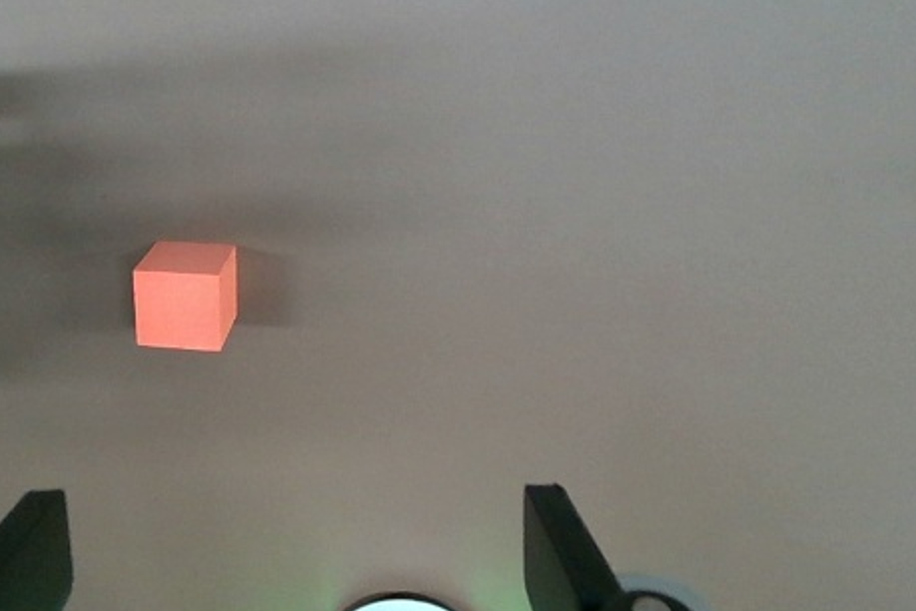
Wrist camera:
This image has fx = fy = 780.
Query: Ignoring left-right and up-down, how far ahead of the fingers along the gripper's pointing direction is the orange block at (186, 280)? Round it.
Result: 0.38 m
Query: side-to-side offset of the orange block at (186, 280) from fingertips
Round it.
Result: Left: 0.10 m
